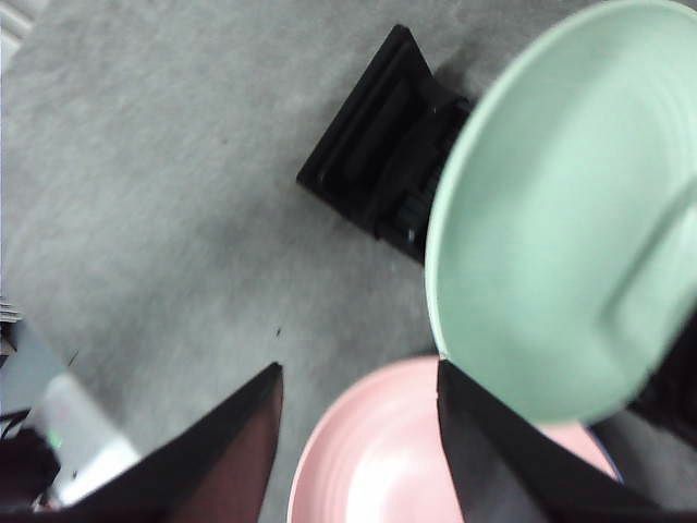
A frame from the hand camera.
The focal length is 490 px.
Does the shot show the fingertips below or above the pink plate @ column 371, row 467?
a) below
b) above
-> b
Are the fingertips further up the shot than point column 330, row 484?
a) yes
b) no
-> a
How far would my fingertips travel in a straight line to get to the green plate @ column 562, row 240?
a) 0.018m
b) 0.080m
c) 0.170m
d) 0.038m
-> c
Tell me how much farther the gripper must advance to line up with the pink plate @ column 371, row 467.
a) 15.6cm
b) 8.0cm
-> a
